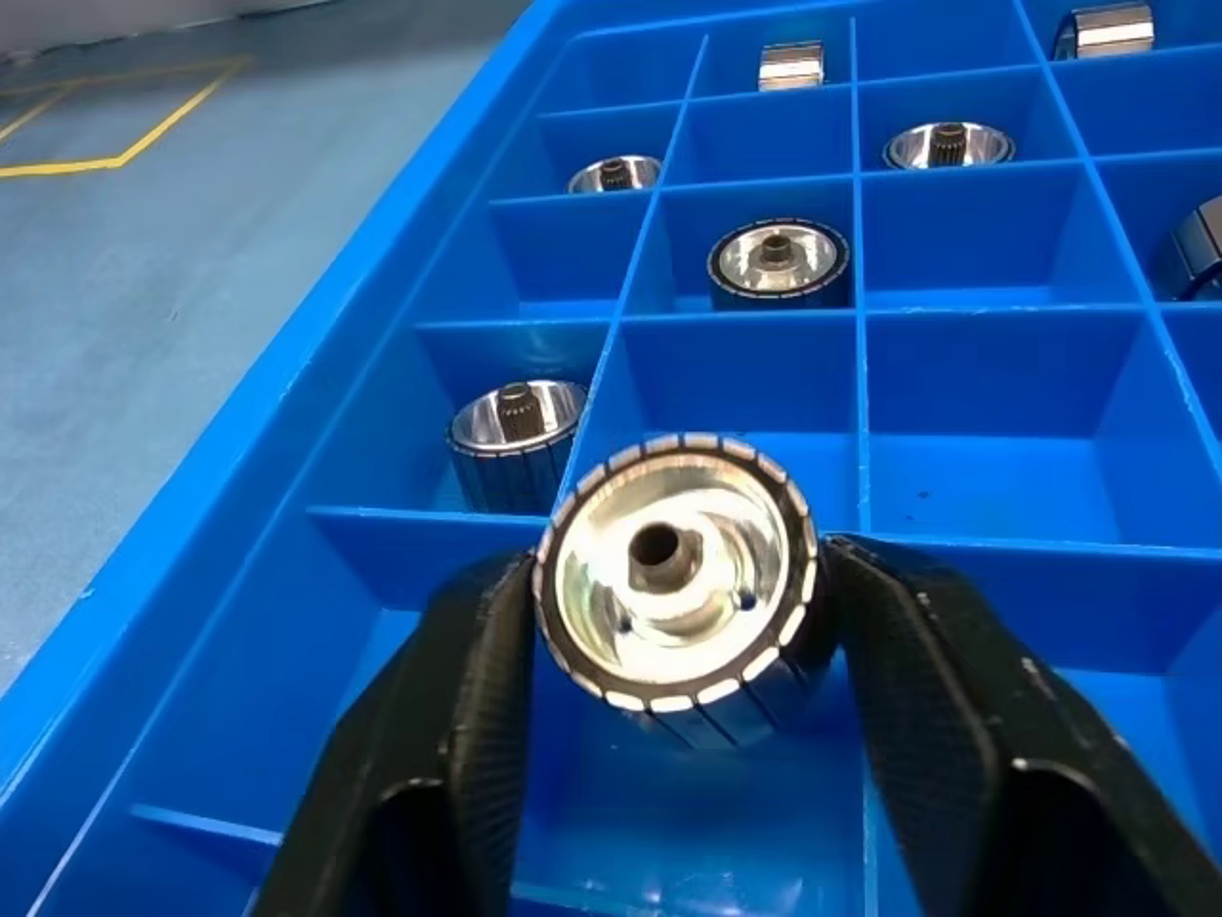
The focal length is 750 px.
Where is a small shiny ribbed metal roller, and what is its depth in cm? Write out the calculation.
Pixel: (680, 591)
Endpoints: (560, 509), (829, 658)
Size in pixels = √((829 - 560)² + (658 - 509)²) = 308 px
Actual size ≈ 4.2 cm
Distance from the camera = focal length · actual size / size in pixels = 750 · 4.2 / 308 = 10.2 cm
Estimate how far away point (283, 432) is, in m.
0.136
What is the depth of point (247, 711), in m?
0.122
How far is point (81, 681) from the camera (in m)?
0.101
